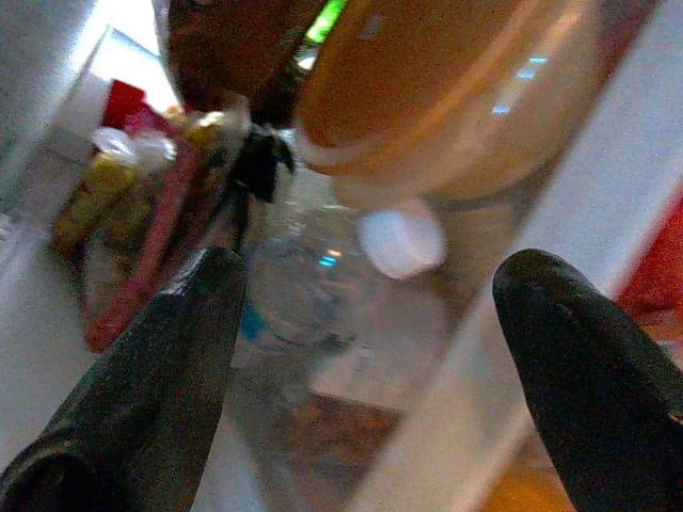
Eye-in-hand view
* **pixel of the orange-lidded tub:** x=448, y=96
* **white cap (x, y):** x=401, y=240
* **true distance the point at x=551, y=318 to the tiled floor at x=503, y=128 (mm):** no tiled floor in view
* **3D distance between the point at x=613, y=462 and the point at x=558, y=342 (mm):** 19
